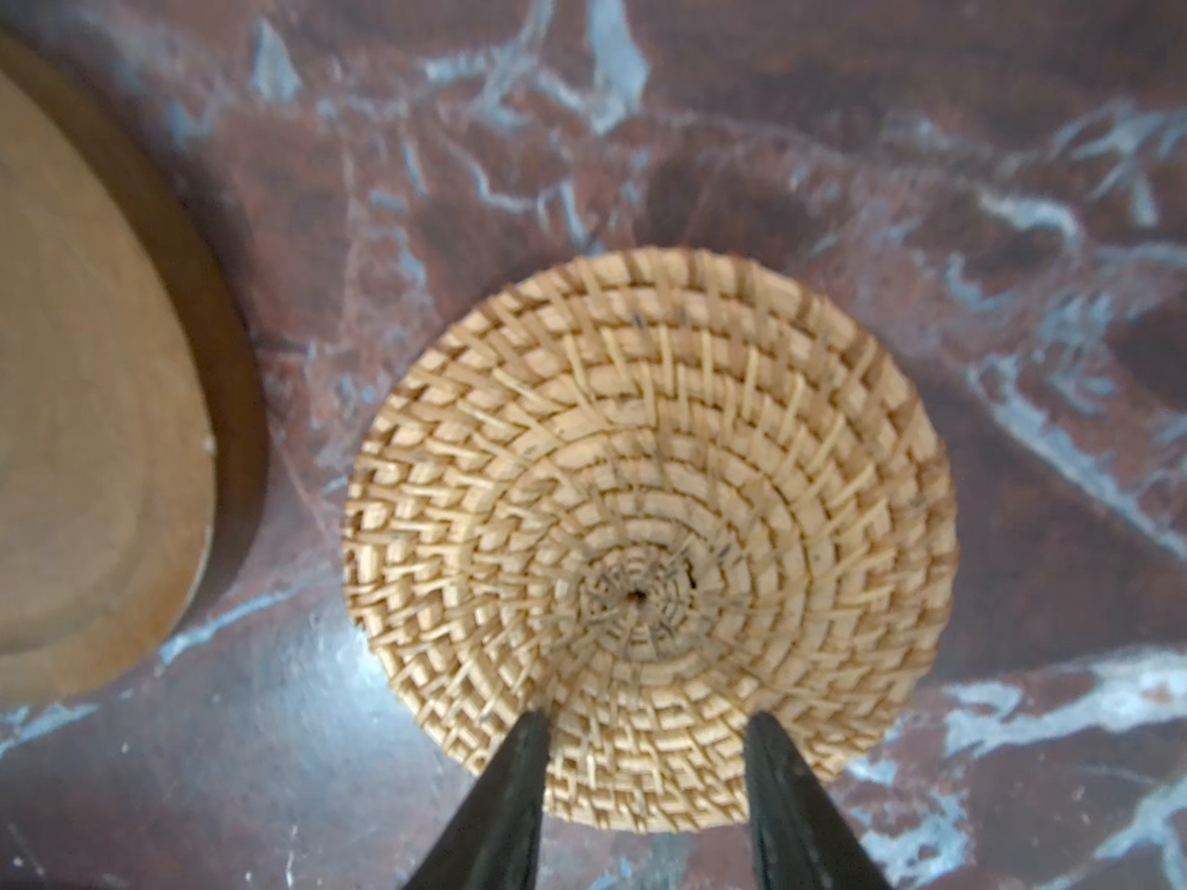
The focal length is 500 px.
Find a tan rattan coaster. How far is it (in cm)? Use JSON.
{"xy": [649, 514], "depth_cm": 8.2}
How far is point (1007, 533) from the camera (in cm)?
8.9
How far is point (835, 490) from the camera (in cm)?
7.8
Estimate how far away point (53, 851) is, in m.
0.119
